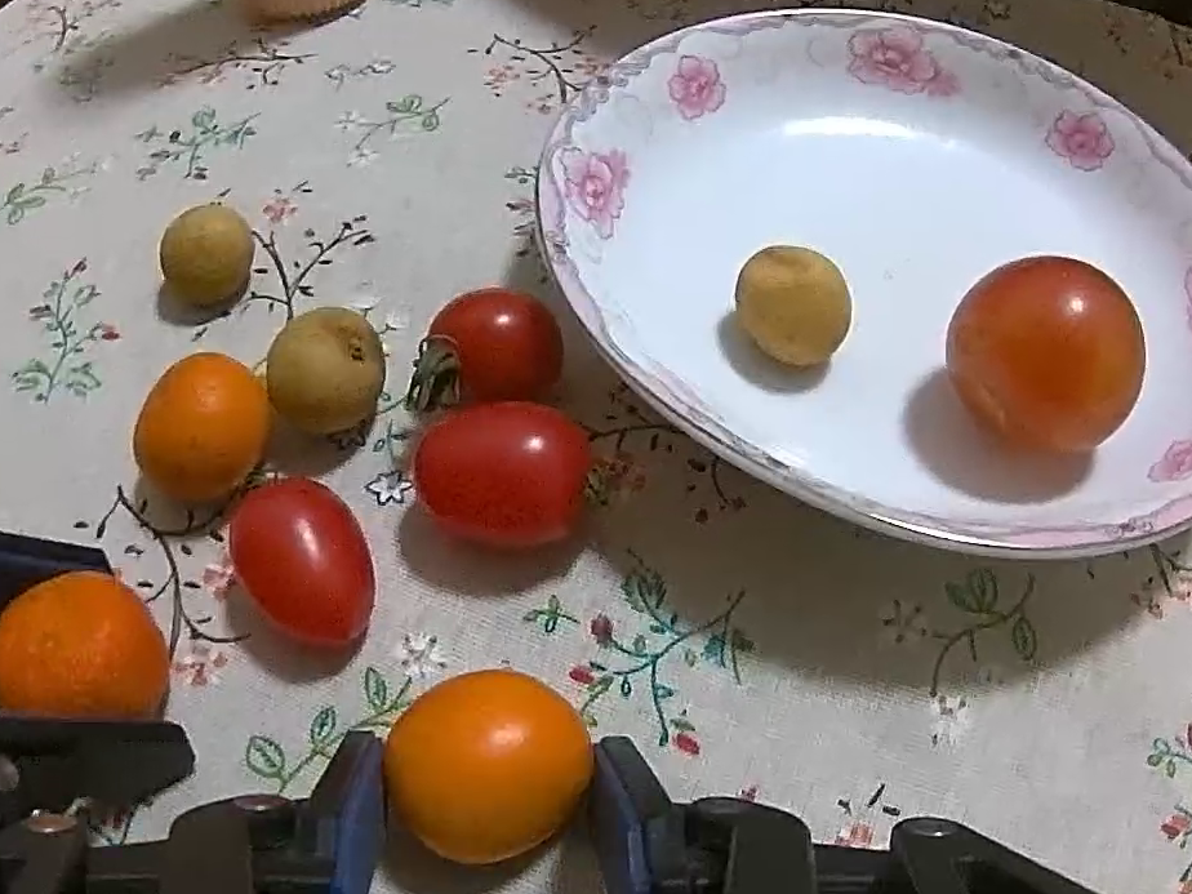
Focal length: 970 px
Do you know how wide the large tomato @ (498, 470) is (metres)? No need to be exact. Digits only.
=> 0.03
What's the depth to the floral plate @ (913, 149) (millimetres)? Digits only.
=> 234
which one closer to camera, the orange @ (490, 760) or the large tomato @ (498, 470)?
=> orange
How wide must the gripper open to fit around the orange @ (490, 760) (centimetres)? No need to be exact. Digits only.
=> 3
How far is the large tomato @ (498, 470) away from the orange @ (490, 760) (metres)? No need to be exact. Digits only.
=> 0.06
